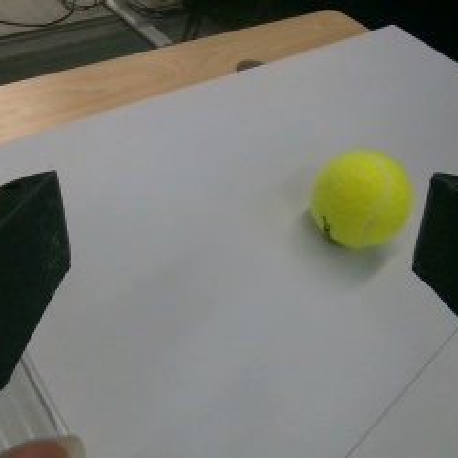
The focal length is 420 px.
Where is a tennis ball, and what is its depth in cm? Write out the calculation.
Pixel: (363, 189)
Edges: (312, 198), (411, 198)
Size in the image = 411 - 312 = 99 px
Actual size: about 6.2 cm
Depth = focal length * actual size / size in the image = 420 * 6.2 / 99 = 26.3 cm
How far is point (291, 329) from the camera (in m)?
0.248
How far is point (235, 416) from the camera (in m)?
0.210
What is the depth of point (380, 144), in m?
0.390
